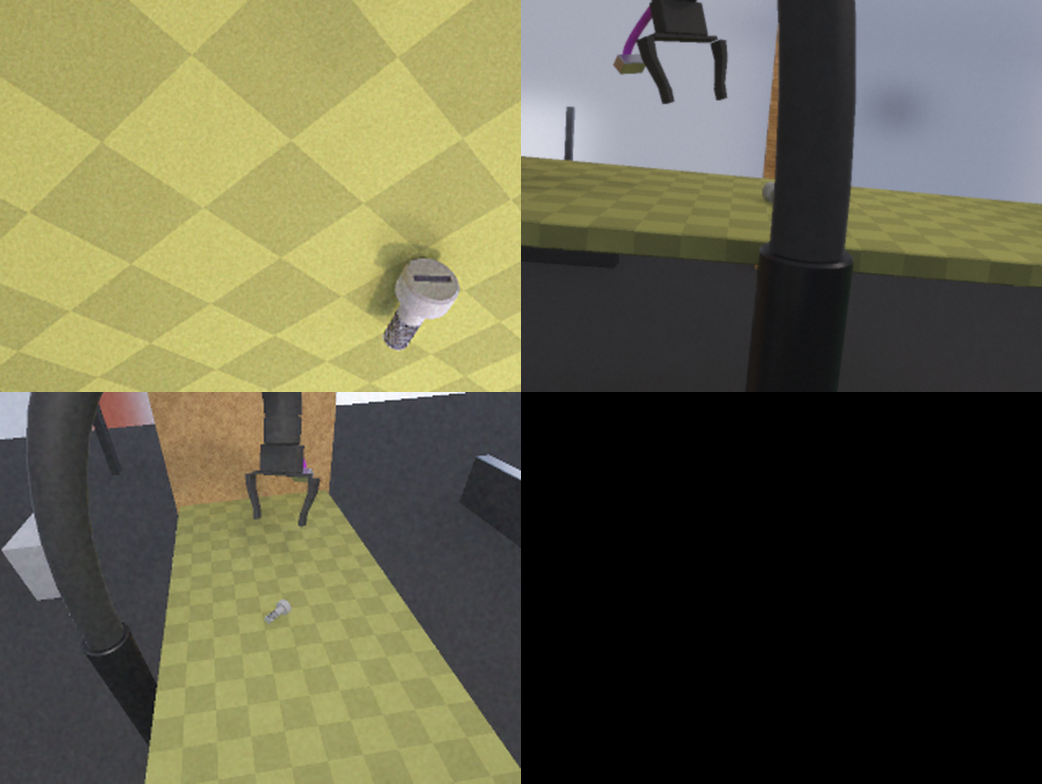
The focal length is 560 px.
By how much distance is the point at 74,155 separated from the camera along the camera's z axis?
22.9cm

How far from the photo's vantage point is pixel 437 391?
404mm

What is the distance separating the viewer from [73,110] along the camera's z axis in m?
0.215

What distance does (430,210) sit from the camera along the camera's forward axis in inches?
10.41
